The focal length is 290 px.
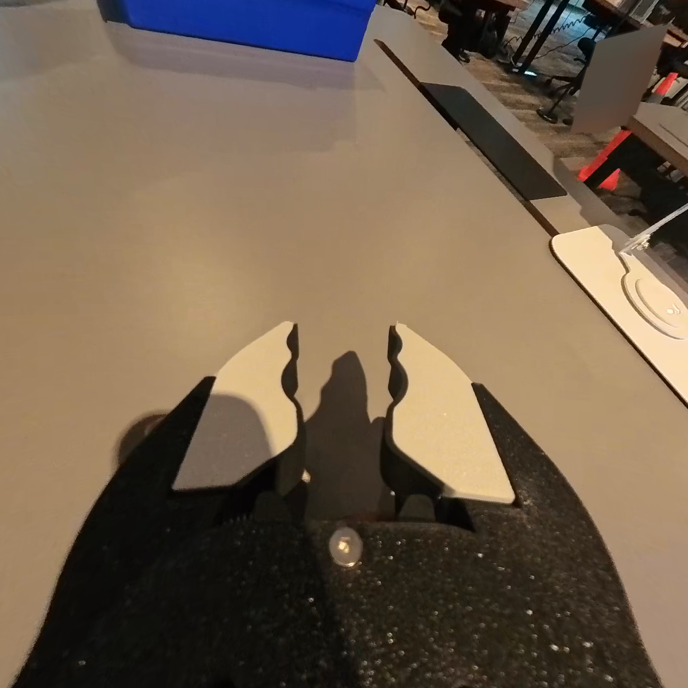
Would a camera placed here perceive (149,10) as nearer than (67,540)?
No

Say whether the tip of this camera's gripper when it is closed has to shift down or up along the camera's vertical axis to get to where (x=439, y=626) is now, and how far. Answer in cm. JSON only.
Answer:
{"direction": "down", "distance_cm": 5.0}

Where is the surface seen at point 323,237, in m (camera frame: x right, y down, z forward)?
(-0.016, -0.085, 0.229)

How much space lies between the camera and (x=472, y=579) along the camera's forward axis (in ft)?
0.147

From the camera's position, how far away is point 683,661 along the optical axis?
6.13 inches

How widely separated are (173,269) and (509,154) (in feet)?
1.490

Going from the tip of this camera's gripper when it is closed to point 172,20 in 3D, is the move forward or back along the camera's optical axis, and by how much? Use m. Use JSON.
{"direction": "forward", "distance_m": 0.150}

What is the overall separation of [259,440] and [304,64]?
465mm

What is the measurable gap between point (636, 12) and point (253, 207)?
429.2 cm

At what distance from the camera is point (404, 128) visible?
350 millimetres

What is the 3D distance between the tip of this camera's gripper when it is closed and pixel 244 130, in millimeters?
237

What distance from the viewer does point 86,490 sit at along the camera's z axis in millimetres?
122

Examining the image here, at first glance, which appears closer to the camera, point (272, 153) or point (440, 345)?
point (440, 345)

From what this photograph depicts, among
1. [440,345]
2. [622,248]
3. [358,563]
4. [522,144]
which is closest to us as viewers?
[358,563]

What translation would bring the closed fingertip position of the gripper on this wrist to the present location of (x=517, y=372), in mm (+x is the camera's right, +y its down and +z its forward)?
(133, 32, 76)

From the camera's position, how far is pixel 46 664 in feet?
0.130

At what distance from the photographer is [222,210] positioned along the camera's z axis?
0.697ft

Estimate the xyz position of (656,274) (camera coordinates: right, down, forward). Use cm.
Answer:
(37.4, -8.3, 34.5)

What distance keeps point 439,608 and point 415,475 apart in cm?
2.6

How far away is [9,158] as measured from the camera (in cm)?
18.4

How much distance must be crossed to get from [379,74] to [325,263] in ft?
1.222

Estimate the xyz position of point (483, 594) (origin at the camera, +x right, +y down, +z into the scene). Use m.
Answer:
(0.021, 0.038, 0.043)

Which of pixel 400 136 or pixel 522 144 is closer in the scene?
pixel 400 136

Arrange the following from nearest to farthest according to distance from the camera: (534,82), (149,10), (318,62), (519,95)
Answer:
(149,10) < (318,62) < (519,95) < (534,82)

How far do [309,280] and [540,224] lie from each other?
301 mm

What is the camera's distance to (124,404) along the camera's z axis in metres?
0.140

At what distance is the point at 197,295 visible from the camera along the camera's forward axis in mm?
176
